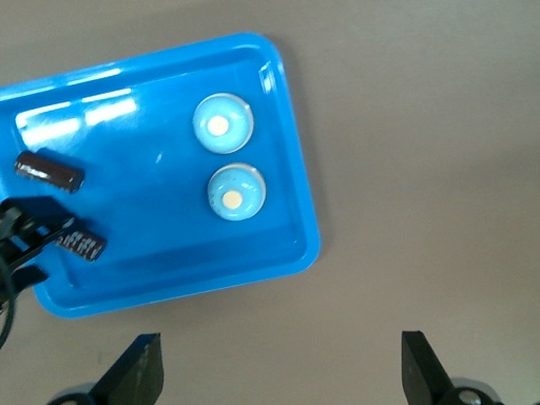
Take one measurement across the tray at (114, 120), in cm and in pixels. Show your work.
True span: about 26.3 cm
Opposite edges: (118, 61), (171, 298)
Span in pixels = sqrt((171 - 118)^2 + (298 - 61)^2) = 243 px
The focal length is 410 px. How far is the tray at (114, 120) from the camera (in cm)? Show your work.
Distance from the camera = focal length * true span / span in pixels = 410 * 26.3 / 243 = 44.4 cm
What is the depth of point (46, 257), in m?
0.465
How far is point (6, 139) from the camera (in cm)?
44.1
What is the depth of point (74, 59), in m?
0.436
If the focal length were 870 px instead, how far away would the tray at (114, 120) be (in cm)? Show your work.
Distance from the camera = focal length * true span / span in pixels = 870 * 26.3 / 243 = 94.2 cm
